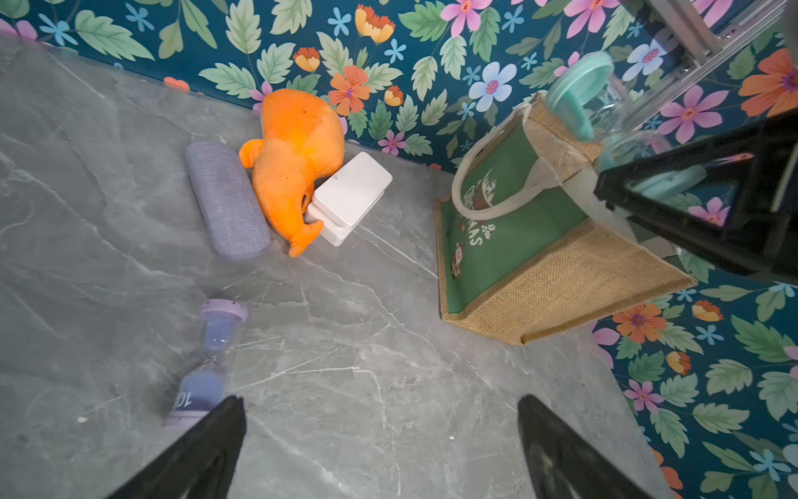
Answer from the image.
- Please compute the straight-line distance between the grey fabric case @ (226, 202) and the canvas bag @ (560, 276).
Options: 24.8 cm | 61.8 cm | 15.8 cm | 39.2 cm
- 39.2 cm
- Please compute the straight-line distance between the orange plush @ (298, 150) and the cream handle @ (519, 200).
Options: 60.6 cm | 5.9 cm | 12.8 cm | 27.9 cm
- 27.9 cm
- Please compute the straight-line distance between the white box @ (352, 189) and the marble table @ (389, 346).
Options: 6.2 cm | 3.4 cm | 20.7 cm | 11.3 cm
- 20.7 cm
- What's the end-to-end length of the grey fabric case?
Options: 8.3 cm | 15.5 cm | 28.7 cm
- 15.5 cm
